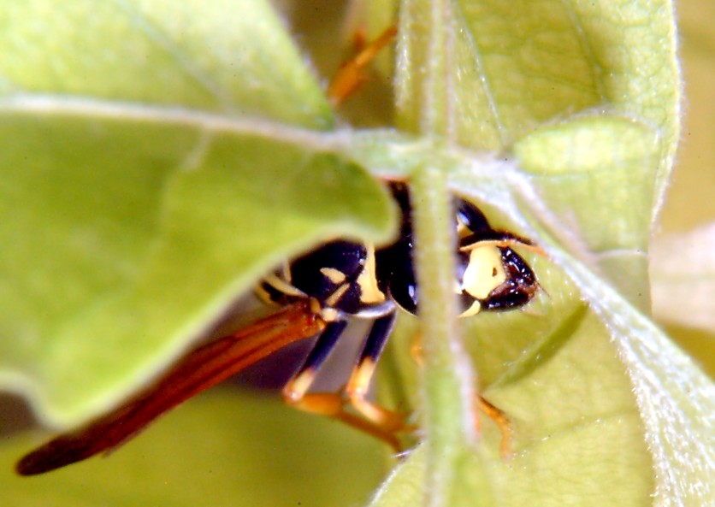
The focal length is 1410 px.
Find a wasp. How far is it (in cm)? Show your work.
Position in the image: (324, 315)
Opposite edges: (16, 465), (529, 243)
Apparent span = sqrt((529 - 16)**2 + (465 - 243)**2) = 559 px
True span ~ 1.9 cm
Depth = focal length * true span / apparent span = 1410 * 1.9 / 559 = 4.8 cm
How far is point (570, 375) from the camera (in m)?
0.040
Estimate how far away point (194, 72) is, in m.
0.035
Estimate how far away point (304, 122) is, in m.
0.035
